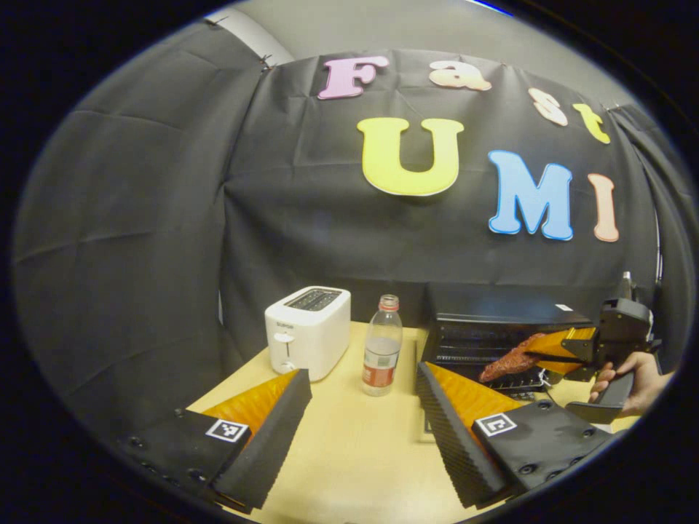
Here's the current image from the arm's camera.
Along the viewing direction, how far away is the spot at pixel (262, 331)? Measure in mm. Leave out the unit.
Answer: 848
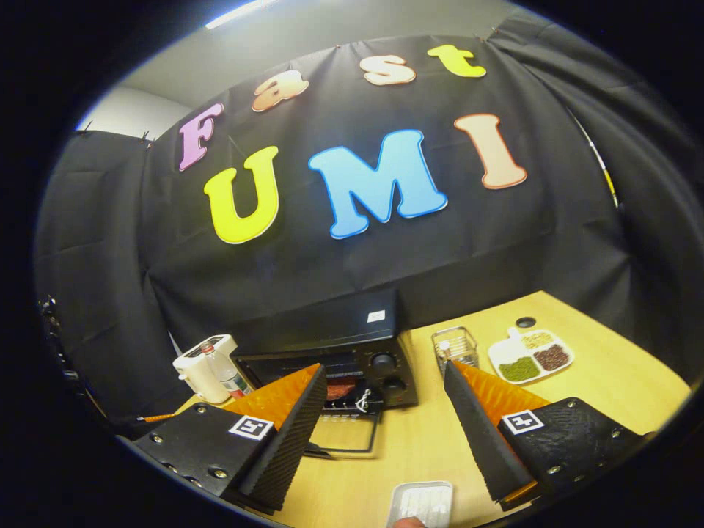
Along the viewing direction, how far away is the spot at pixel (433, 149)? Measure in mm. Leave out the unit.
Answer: 574
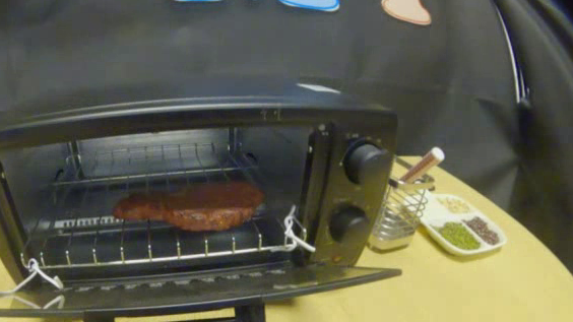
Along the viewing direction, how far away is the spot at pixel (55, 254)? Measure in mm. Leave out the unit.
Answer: 256
